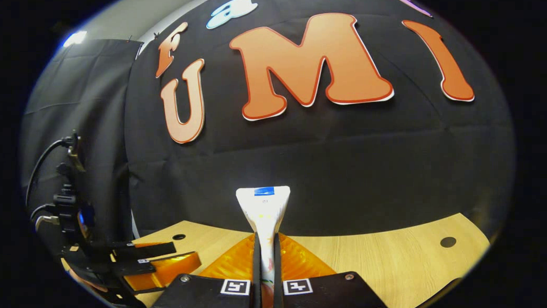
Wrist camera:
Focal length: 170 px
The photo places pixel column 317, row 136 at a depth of 355 mm.
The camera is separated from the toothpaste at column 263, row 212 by 140 mm.
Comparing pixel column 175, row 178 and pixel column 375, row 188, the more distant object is pixel column 175, row 178.
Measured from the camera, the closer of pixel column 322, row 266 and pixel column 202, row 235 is pixel column 322, row 266.
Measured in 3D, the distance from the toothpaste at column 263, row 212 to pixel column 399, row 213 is 385 mm.
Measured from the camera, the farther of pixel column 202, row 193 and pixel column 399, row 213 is pixel column 202, row 193.
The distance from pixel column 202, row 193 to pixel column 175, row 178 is 173 mm.
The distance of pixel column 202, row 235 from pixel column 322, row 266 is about 601 mm.
